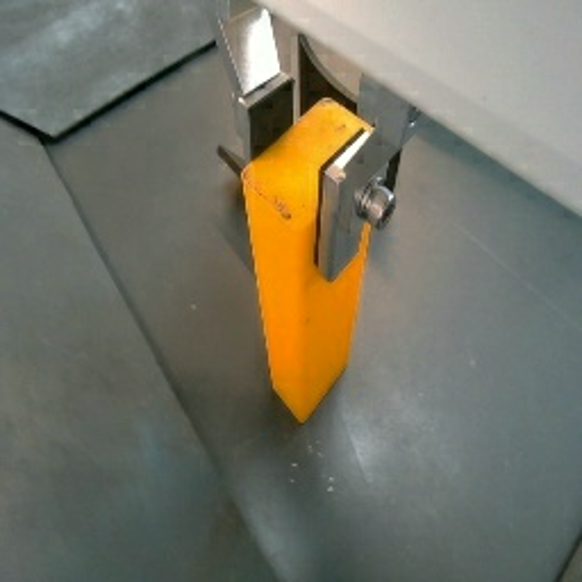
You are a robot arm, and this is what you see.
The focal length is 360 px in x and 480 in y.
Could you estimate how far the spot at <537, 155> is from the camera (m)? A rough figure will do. 0.06m
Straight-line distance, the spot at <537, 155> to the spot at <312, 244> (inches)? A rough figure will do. 3in
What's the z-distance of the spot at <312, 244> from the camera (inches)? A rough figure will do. 6in
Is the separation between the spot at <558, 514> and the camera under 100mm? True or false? false
